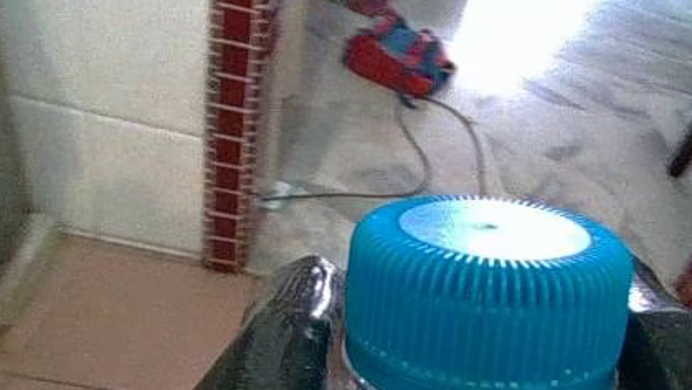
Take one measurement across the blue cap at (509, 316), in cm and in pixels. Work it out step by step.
True size ≈ 2.9 cm
Edge pixels: (346, 302), (624, 326)
Size in the image = √((624 - 346)² + (326 - 302)²) = 279 px
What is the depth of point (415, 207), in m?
0.077
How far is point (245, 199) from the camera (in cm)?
101.6
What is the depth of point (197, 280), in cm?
108.0
